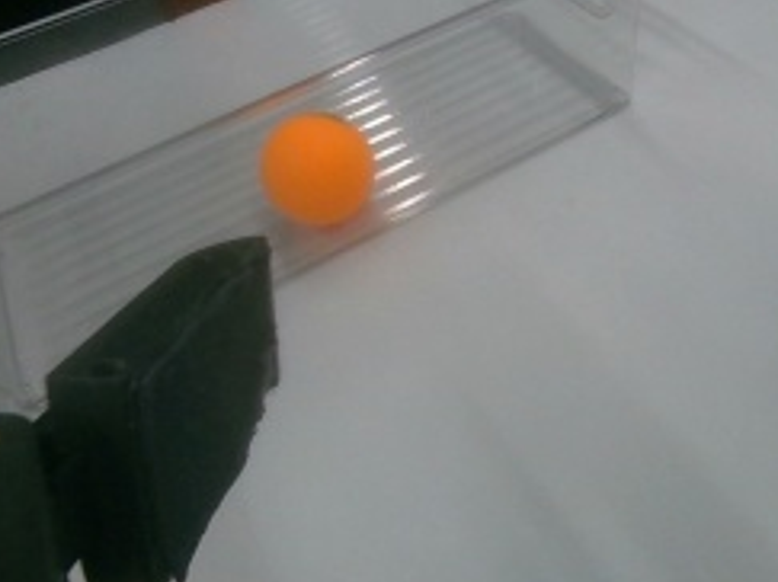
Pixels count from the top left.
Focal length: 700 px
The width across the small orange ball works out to 3.8 cm.
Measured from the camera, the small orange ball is 22.3 cm away.
